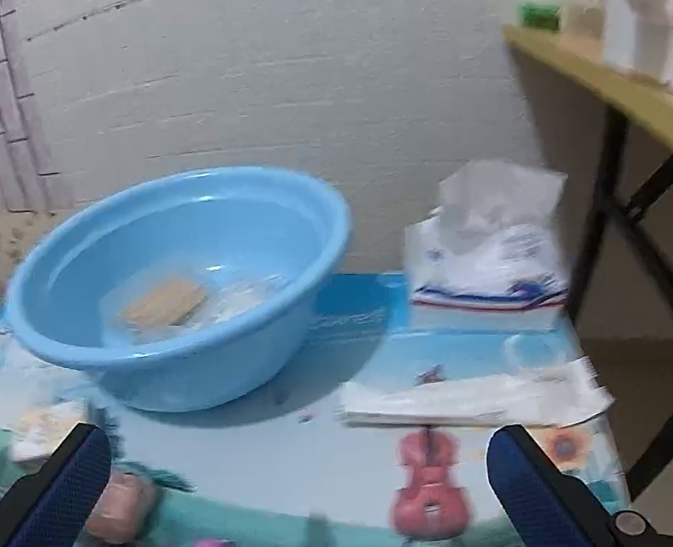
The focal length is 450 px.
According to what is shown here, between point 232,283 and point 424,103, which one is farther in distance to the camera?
point 424,103

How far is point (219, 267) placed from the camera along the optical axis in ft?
1.345

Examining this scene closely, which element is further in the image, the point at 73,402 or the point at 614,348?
the point at 614,348

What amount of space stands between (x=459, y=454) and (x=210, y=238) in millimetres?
288

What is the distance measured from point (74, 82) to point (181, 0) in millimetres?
278

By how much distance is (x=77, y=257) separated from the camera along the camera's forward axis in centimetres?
33.9

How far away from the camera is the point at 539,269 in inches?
12.43

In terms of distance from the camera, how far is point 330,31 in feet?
2.101

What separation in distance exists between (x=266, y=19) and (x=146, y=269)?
0.476 meters

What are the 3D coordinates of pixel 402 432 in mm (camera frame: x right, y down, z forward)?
(43, 99, 268)

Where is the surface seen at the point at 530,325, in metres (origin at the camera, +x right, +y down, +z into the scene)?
(0.152, 0.039, 0.328)

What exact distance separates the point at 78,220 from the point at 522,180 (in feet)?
1.190

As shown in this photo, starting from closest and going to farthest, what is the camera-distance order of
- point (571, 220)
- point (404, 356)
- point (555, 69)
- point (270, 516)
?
point (270, 516) < point (404, 356) < point (555, 69) < point (571, 220)

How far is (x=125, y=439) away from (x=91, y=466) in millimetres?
212

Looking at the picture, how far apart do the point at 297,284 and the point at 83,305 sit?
0.701 ft

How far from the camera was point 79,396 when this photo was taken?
29.8cm

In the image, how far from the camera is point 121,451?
0.258 meters

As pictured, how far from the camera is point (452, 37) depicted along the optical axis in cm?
62.2

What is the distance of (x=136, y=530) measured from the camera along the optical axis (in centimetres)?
20.2

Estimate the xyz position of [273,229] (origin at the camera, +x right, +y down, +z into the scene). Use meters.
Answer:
(-0.054, -0.039, 0.389)

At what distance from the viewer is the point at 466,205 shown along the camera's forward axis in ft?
1.039

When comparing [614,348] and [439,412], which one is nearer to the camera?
[439,412]

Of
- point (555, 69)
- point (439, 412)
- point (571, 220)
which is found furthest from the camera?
point (571, 220)
